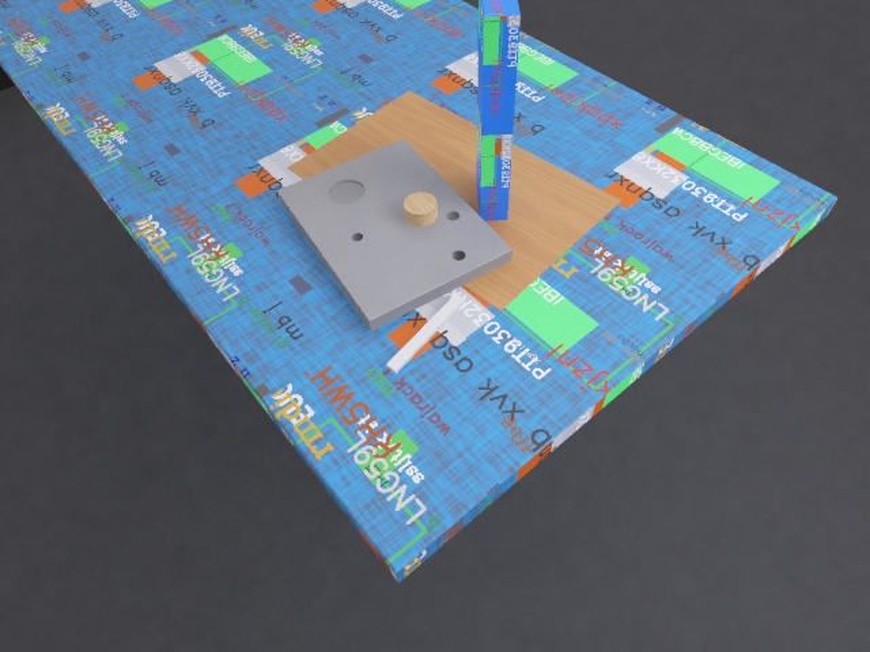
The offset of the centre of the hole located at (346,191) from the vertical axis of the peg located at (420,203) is 0.092 m.
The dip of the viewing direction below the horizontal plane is 53°.
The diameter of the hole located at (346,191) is 0.040 m.
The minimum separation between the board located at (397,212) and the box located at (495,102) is 0.005 m.
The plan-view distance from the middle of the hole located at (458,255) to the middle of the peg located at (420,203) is 0.070 m.
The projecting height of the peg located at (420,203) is 0.017 m.
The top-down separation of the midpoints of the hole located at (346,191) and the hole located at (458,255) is 0.156 m.
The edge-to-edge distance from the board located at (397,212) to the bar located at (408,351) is 0.008 m.
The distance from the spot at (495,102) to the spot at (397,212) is 0.161 m.
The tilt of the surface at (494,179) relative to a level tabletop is 90°.
